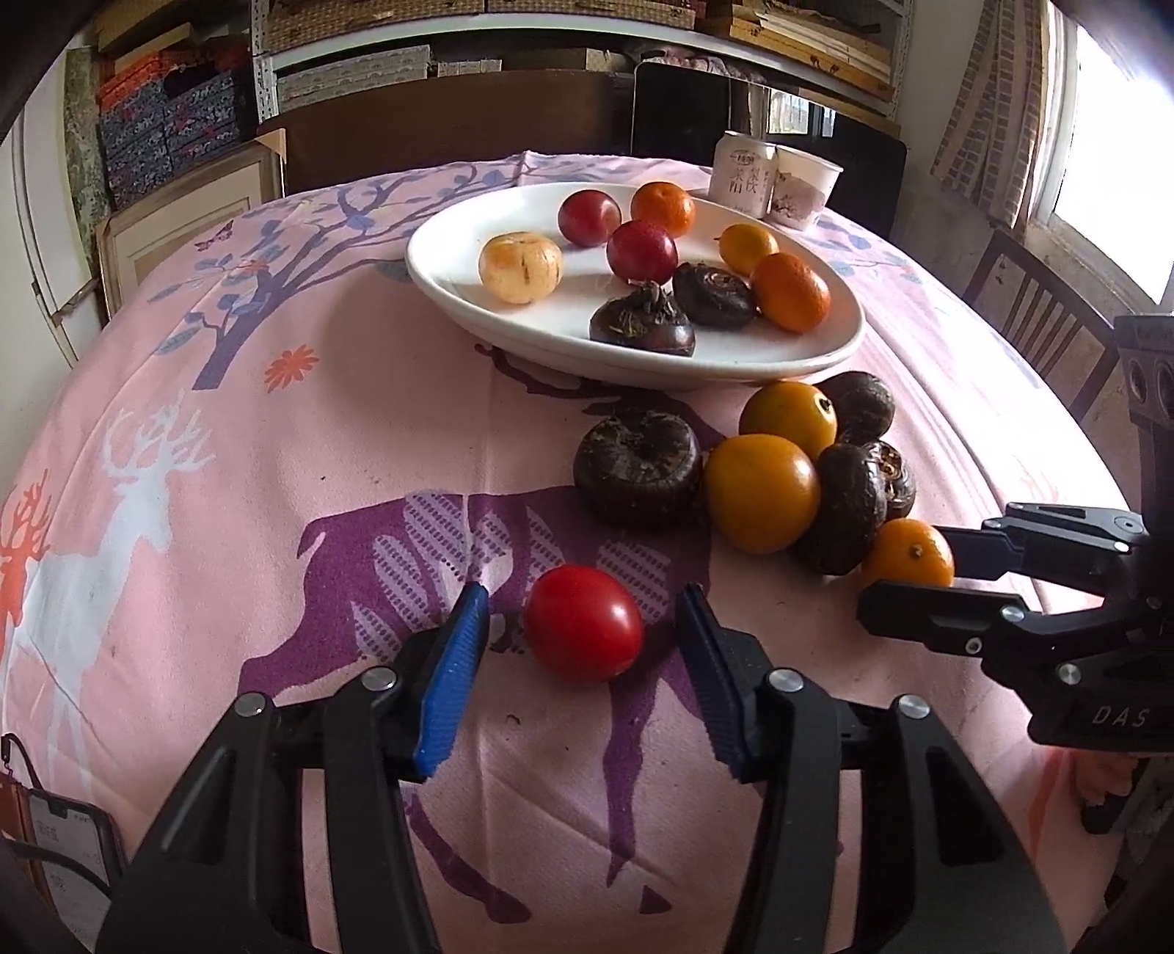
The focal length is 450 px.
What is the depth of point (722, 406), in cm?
18.7
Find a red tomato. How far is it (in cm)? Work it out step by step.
Pixel: (585, 622)
Edge pixels: (537, 579), (627, 669)
Apparent size = √((627 − 537)² + (669 − 579)²) = 127 px
Actual size ≈ 3.1 cm
Depth = focal length × actual size / apparent size = 450 × 3.1 / 127 = 11.0 cm
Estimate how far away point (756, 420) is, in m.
0.15
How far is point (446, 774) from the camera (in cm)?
9.4
